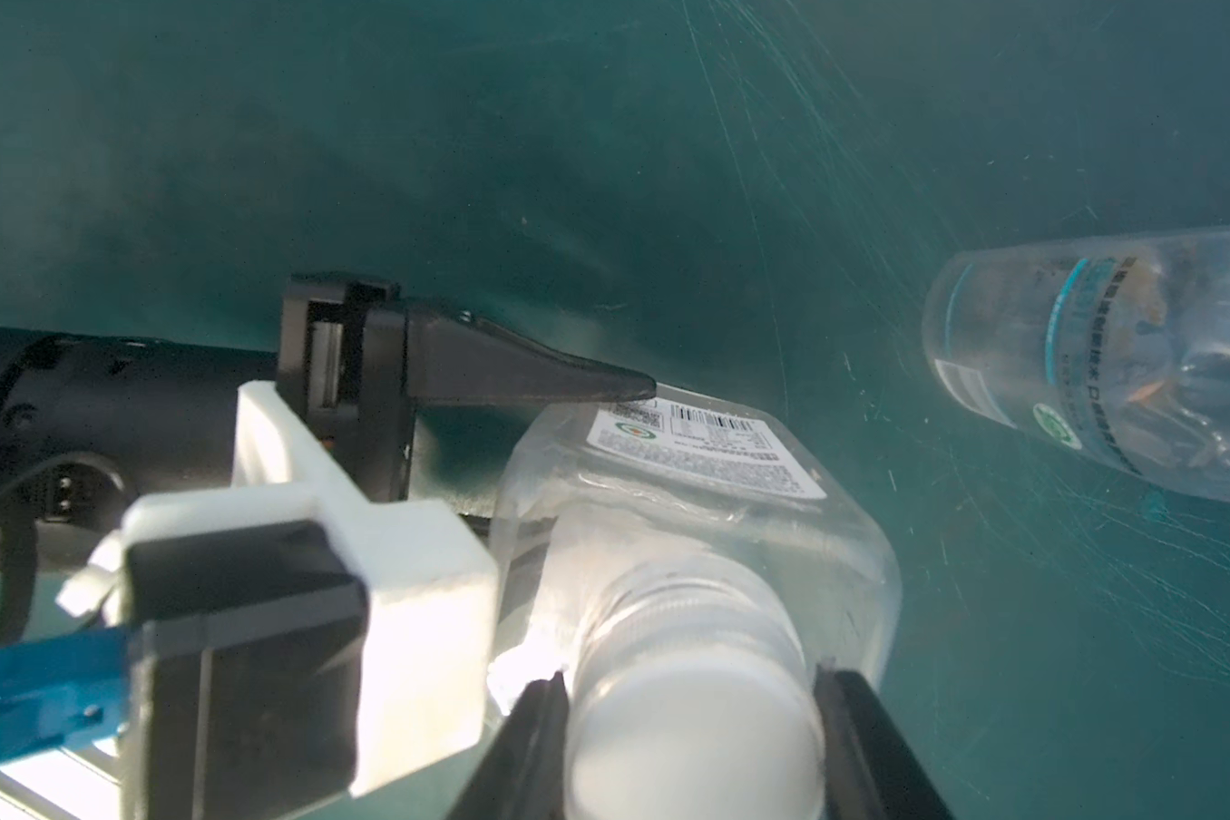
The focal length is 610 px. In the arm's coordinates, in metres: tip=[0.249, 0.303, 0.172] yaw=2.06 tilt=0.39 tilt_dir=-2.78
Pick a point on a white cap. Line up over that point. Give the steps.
White cap: at (695, 800)
Going straight down, the gripper lands at: (675, 715)
Error right in the picture ≈ 0.003 m
Error up in the picture ≈ -0.004 m
Picture right, in the arm's axes = (cos(yaw), sin(yaw)) = (cos(2.06), sin(2.06)) = (-0.470, 0.883)
Picture up, in the arm's axes = (-sin(yaw), cos(yaw)) = (-0.883, -0.470)
Move = error right · picture right + error up · picture up = 0.003 · (-0.470, 0.883) + (-0.004) · (-0.883, -0.470) = (0.002, 0.005) m
New position = tip + move = (0.249, 0.303) + (0.002, 0.005) = (0.251, 0.308) m
Distance to move = √(0.002² + 0.005²) = 0.005 m
Lined up already (within 0.02 m)? 0.005 < 0.02, so yes
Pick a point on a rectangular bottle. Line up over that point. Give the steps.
Rectangular bottle: at (705, 468)
Going straight down, the gripper lands at: (675, 715)
Error right in the picture ≈ 0.010 m
Error up in the picture ≈ 0.024 m
Picture right, in the arm's axes = (cos(yaw), sin(yaw)) = (cos(2.06), sin(2.06)) = (-0.470, 0.883)
Picture up, in the arm's axes = (-sin(yaw), cos(yaw)) = (-0.883, -0.470)
Move = error right · picture right + error up · picture up = 0.010 · (-0.470, 0.883) + 0.024 · (-0.883, -0.470) = (-0.026, -0.002) m
New position = tip + move = (0.249, 0.303) + (-0.026, -0.002) = (0.223, 0.301) m
Distance to move = √((-0.026)² + (-0.002)²) = 0.026 m
Lined up already (within 0.02 m)? 0.026 ≥ 0.02, so no
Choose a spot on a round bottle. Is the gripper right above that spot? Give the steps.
Round bottle: at (1166, 385)
Going straight down, the gripper lands at: (675, 715)
Error right in the picture ≈ 0.120 m
Error up in the picture ≈ 0.044 m
Picture right, in the arm's axes = (cos(yaw), sin(yaw)) = (cos(2.06), sin(2.06)) = (-0.470, 0.883)
Picture up, in the arm's axes = (-sin(yaw), cos(yaw)) = (-0.883, -0.470)
Move = error right · picture right + error up · picture up = 0.120 · (-0.470, 0.883) + 0.044 · (-0.883, -0.470) = (-0.095, 0.085) m
New position = tip + move = (0.249, 0.303) + (-0.095, 0.085) = (0.154, 0.388) m
Distance to move = √((-0.095)² + 0.085²) = 0.127 m
Lined up (within 0.02 m)? 0.127 ≥ 0.02, so no
